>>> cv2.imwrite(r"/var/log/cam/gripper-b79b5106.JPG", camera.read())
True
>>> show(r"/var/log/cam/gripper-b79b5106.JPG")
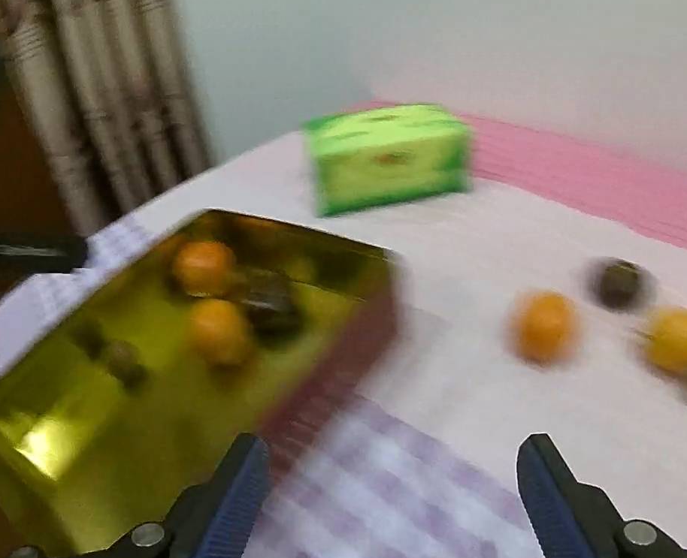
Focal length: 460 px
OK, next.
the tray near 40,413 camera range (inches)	10.0
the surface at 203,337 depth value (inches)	10.1
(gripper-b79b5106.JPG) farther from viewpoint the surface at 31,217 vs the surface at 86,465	surface at 31,217
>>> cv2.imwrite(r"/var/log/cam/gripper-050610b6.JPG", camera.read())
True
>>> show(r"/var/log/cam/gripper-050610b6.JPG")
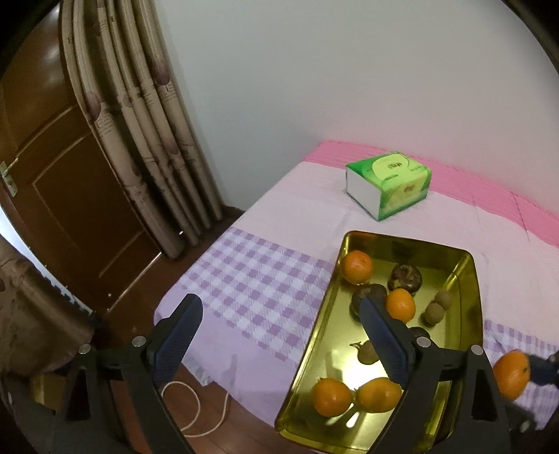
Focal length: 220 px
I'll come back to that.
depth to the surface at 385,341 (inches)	3.1
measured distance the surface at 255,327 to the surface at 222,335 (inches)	1.7
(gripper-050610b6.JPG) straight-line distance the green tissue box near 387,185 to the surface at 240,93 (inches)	23.9
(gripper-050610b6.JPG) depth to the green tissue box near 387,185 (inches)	11.3
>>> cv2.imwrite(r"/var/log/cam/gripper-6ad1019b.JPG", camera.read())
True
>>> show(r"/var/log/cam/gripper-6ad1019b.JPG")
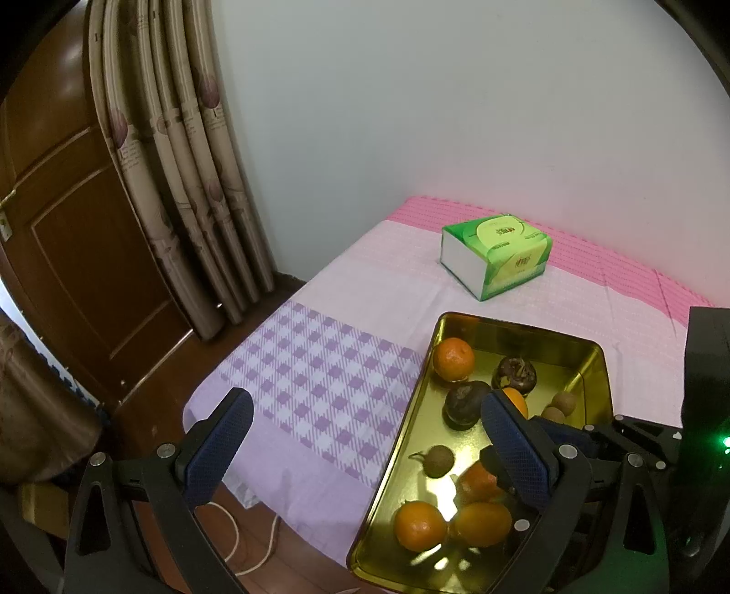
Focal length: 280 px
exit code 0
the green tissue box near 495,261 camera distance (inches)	11.7
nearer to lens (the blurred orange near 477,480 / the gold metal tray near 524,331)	blurred orange
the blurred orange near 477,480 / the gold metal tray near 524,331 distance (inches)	5.6
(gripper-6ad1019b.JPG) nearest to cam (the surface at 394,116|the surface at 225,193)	surface at 394,116
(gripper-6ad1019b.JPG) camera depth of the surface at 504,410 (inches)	3.6
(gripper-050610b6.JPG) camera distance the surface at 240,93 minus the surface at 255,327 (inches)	14.8
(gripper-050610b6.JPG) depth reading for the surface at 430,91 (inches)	12.3
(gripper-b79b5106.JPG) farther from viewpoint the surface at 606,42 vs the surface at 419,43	surface at 419,43
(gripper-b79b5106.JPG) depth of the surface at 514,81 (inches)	19.3
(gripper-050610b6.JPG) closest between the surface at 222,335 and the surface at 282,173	surface at 222,335
